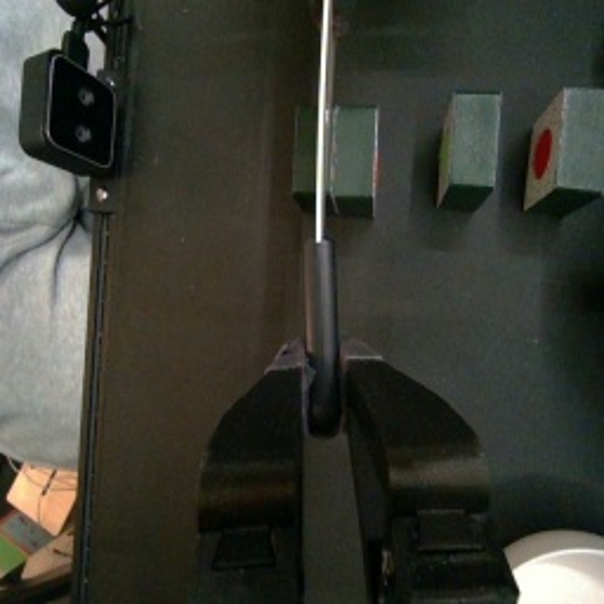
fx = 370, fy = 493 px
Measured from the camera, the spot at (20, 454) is 48.8 cm away.
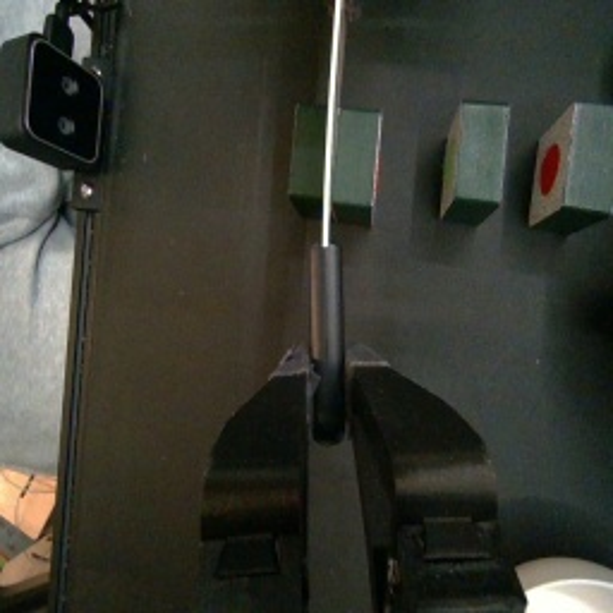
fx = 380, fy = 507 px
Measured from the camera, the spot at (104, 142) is 26.1 cm away.
